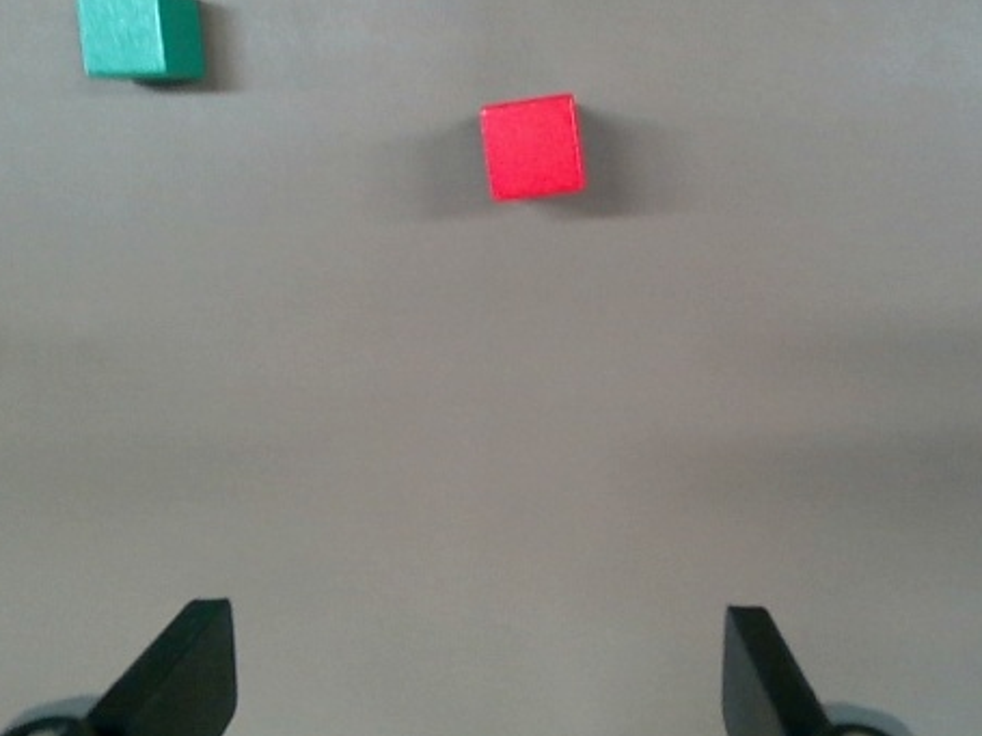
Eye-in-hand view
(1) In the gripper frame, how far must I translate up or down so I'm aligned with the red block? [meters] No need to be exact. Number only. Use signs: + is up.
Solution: 0.12
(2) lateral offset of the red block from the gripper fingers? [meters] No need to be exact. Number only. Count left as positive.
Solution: -0.01
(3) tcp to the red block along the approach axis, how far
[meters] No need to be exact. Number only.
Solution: 0.32
